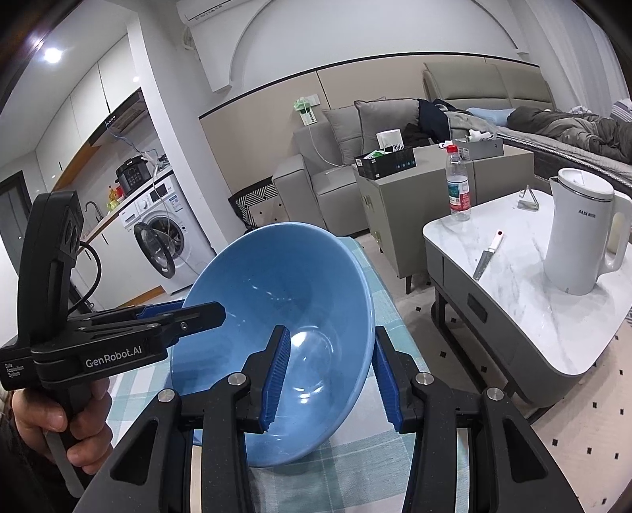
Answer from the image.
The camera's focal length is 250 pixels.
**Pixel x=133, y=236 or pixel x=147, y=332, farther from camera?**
pixel x=133, y=236

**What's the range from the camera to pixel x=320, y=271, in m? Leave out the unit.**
0.17

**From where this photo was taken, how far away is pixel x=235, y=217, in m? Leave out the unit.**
1.95

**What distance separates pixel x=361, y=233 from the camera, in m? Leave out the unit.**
1.50

